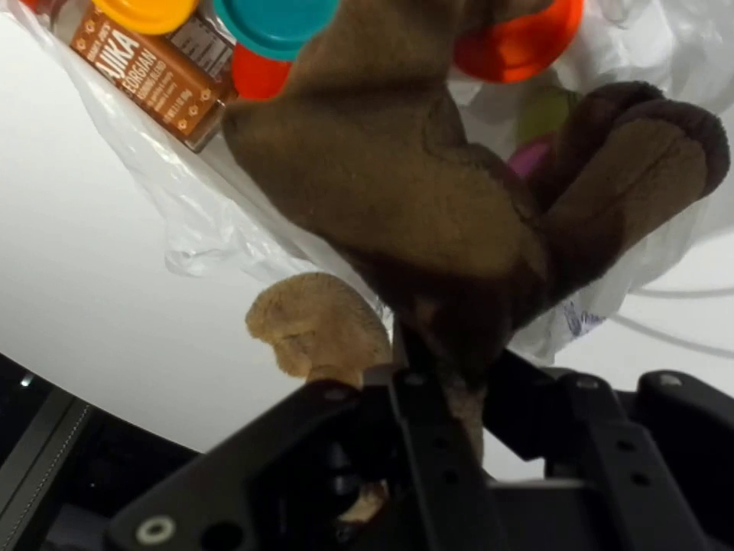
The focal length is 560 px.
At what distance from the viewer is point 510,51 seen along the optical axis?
20.6 cm

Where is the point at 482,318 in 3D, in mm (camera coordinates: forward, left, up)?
(140, -28, -11)

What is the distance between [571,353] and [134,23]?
1.098 feet

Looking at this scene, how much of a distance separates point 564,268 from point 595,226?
0.013 meters

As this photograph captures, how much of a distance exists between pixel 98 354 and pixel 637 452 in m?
0.591

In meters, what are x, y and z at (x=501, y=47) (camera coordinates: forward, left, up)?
(0.206, -0.049, 0.082)

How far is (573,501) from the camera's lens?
90 mm

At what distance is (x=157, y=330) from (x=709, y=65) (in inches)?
17.96

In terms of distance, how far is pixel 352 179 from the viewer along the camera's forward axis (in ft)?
0.455

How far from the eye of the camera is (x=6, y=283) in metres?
0.514

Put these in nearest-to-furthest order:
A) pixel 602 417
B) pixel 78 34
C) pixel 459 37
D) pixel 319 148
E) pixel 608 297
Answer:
pixel 602 417 < pixel 319 148 < pixel 459 37 < pixel 78 34 < pixel 608 297

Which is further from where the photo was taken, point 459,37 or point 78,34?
point 78,34

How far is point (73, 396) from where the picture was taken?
2.416ft

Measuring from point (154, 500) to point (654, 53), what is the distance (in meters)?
0.218

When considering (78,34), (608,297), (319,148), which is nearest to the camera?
(319,148)

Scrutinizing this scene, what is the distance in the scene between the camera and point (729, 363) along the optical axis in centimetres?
37.6

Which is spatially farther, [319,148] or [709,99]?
[709,99]

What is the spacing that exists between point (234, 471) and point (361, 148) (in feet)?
0.264

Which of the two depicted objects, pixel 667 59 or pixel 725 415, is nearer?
pixel 725 415

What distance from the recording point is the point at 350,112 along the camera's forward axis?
5.41 inches

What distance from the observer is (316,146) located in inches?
5.42

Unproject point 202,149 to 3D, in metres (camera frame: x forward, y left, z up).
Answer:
(0.271, 0.081, 0.062)

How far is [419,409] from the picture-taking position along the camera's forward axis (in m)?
0.111
